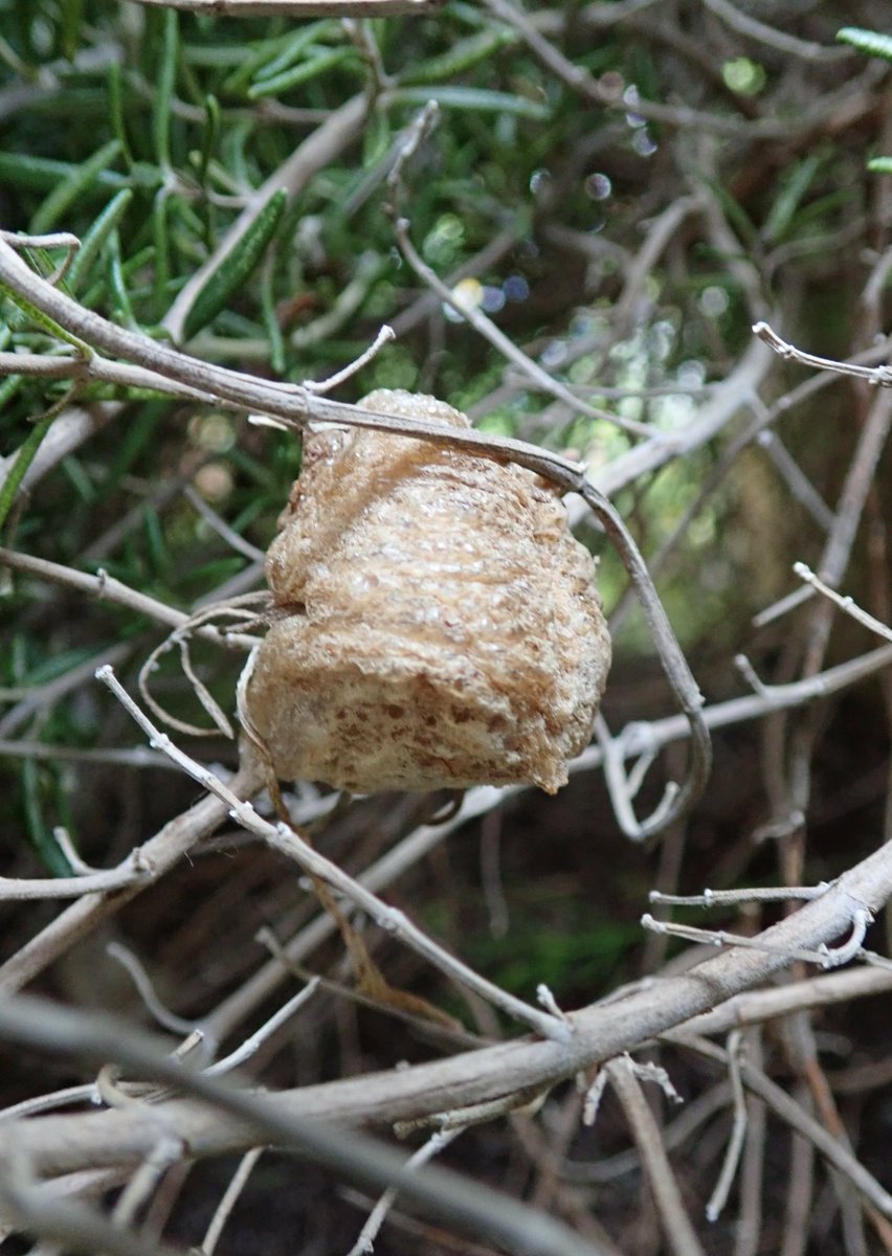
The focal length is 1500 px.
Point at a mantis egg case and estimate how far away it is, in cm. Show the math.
Position in the image: (426, 617)
Edges: (365, 398), (467, 783)
Apparent size = sqrt((467 - 365)^2 + (783 - 398)^2) = 398 px
Physical size: about 2.7 cm
Distance = focal length * physical size / apparent size = 1500 * 2.7 / 398 = 10.2 cm
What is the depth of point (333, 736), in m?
0.102
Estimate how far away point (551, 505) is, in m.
0.108
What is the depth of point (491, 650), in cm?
9.8
